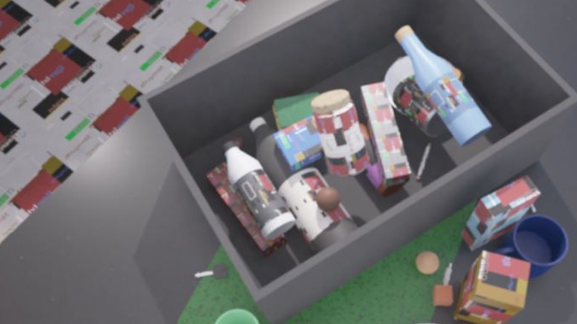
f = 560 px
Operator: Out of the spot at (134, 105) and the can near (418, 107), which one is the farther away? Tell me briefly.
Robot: The spot at (134, 105), I'd say.
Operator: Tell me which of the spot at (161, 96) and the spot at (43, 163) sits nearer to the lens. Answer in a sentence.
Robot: That would be the spot at (161, 96).
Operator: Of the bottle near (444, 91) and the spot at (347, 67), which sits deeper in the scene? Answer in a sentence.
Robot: The spot at (347, 67) is farther.
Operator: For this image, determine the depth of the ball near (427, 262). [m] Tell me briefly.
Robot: About 0.955 m.
